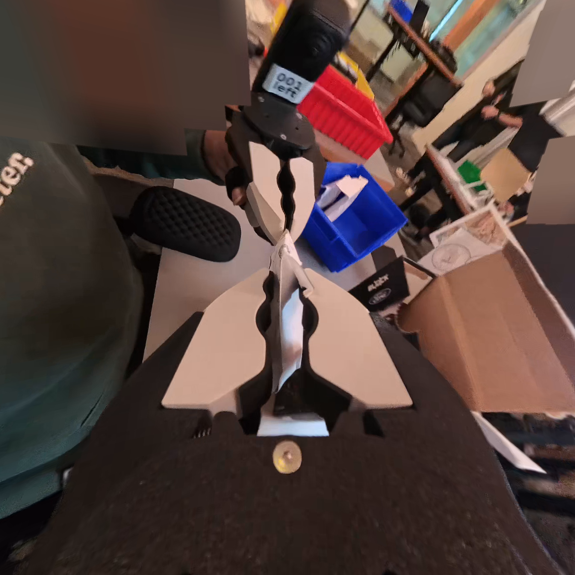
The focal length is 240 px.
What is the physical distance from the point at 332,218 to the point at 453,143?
11.376 feet

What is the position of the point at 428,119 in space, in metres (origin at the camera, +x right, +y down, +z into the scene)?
(2.120, -2.526, 3.630)

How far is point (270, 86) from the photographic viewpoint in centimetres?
21.8

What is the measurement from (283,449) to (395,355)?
0.04 meters

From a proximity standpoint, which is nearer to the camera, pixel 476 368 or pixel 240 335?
pixel 240 335

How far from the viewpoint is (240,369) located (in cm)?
7.2

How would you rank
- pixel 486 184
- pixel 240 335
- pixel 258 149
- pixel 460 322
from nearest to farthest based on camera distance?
pixel 240 335 → pixel 258 149 → pixel 460 322 → pixel 486 184

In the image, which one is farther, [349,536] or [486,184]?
[486,184]

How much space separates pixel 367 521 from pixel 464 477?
2.4 centimetres

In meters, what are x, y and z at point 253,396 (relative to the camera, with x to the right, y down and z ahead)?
(-0.010, 0.032, 0.070)

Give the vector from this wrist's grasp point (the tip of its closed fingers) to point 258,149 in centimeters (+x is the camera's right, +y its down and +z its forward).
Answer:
(-2.4, -11.0, 6.3)

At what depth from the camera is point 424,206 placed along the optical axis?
300.1 centimetres

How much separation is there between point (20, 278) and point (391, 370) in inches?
10.34

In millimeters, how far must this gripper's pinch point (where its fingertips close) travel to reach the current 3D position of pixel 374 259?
652

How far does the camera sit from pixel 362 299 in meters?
0.29

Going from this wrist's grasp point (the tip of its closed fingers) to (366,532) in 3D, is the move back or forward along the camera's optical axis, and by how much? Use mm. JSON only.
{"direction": "back", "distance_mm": 104}

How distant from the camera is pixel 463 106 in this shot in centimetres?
432.8

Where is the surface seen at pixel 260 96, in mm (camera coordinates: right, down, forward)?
(-25, -175, 221)

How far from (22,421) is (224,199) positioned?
17.90 inches

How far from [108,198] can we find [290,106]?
38.7 centimetres

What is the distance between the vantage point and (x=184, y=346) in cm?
8.0

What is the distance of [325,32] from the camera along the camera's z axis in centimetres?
16.8

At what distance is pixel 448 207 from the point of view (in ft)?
6.24

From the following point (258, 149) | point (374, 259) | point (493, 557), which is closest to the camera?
point (493, 557)

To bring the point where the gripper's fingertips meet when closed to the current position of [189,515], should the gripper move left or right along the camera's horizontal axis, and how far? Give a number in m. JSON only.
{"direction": "left", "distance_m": 0.017}

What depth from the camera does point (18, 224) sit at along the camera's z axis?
186 millimetres

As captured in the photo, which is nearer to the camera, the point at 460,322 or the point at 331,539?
the point at 331,539
